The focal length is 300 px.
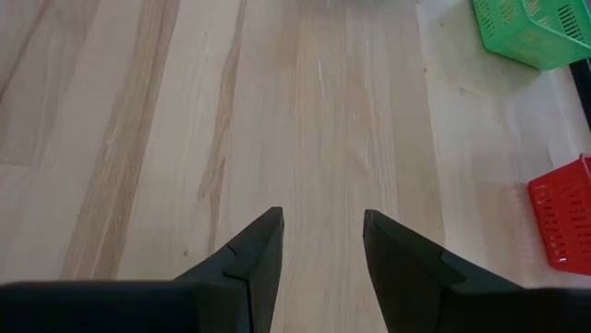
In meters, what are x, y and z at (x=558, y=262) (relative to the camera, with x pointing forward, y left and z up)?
(0.284, -0.249, -0.090)

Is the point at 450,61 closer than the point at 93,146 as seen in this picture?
No

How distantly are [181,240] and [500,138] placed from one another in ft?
1.10

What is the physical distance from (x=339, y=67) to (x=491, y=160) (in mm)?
187

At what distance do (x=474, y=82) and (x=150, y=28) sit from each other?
0.33 m

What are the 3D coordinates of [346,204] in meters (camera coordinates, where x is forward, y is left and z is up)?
(0.221, -0.036, -0.027)

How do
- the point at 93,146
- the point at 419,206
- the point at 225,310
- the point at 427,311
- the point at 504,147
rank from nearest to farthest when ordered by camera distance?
the point at 225,310
the point at 427,311
the point at 93,146
the point at 419,206
the point at 504,147

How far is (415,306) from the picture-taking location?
0.07 meters

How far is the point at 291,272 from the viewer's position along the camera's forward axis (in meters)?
0.19

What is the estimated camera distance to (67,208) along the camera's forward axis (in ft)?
0.50

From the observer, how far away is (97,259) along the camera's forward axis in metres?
0.15

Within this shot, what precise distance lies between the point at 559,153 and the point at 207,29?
42.0cm

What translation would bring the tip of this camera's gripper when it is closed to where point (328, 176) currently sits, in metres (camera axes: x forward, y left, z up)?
(0.113, -0.012, 0.012)

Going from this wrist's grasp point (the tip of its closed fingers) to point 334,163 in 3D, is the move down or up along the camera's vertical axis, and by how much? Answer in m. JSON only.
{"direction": "up", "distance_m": 0.022}

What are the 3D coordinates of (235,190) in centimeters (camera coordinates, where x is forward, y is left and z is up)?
(19.2, 3.9, -1.4)

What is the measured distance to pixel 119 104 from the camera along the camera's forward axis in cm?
18.0

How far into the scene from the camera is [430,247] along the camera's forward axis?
7.6 centimetres

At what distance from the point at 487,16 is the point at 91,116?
1.398 feet

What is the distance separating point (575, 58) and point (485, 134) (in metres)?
0.20

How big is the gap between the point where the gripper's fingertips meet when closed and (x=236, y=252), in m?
0.05

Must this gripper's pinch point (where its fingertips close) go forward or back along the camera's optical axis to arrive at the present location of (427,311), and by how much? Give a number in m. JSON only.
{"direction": "back", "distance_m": 0.044}

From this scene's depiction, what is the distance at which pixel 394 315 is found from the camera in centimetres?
8.0

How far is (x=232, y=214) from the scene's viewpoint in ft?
0.61

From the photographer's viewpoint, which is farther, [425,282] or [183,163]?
[183,163]

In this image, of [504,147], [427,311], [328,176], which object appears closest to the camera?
[427,311]

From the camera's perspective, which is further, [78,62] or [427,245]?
[78,62]

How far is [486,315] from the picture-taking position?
0.158 ft
